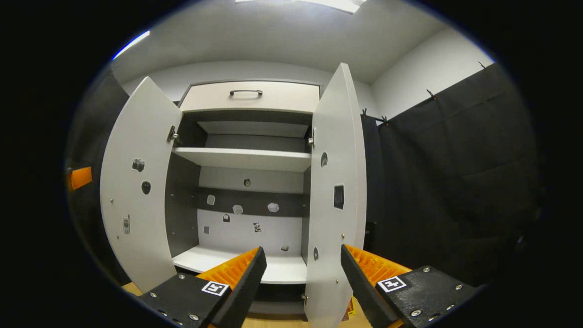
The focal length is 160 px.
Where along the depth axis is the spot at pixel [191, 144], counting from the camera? 55.8 centimeters
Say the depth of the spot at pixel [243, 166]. 62.7 centimeters
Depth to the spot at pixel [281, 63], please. 161.3 centimeters
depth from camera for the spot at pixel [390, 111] 144.2 centimeters
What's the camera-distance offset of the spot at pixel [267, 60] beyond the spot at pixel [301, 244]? 98.8 centimeters
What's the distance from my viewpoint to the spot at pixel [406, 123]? 78.7 centimeters
